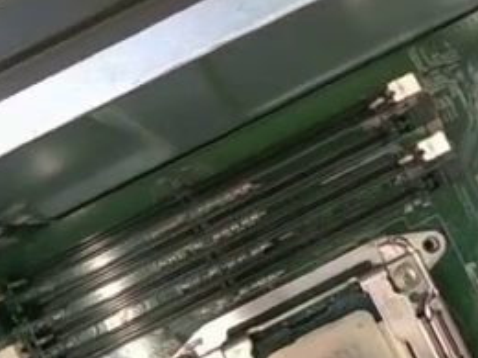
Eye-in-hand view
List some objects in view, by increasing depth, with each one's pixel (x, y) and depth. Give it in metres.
black RAM slot: [210, 235], 0.240 m
black RAM slot: [318, 210], 0.240 m
black RAM slot: [188, 219], 0.240 m
black RAM slot: [352, 125], 0.241 m

